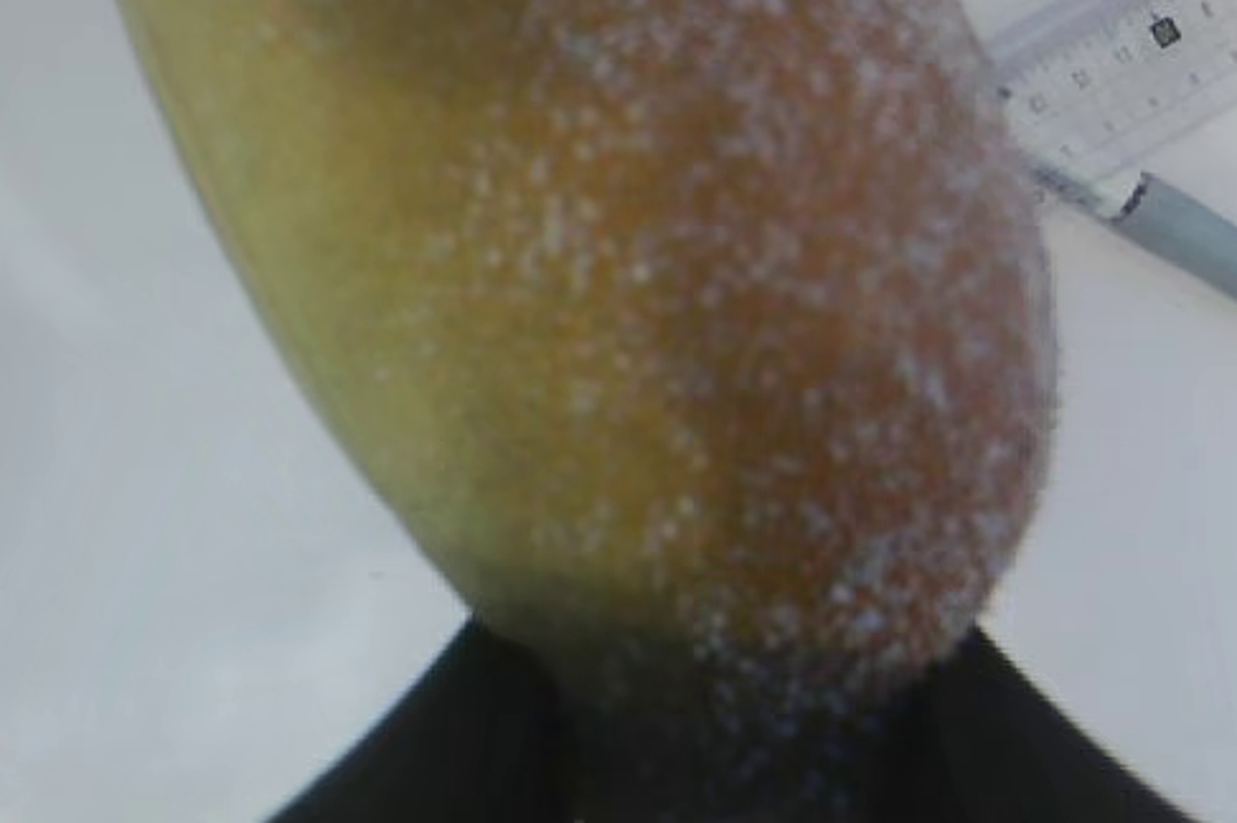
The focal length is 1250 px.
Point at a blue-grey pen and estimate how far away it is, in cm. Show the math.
Position in the image: (1141, 207)
Endpoints: (1190, 273), (1223, 218)
Size in the image = sqrt((1223 - 1190)**2 + (273 - 218)**2) = 64 px
Actual size ~ 1.2 cm
Distance = focal length * actual size / size in the image = 1250 * 1.2 / 64 = 23.4 cm
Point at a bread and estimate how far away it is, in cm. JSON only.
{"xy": [577, 100], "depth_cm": 7.3}
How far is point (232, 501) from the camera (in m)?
0.220
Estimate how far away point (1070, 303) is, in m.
0.246
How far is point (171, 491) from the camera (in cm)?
21.9
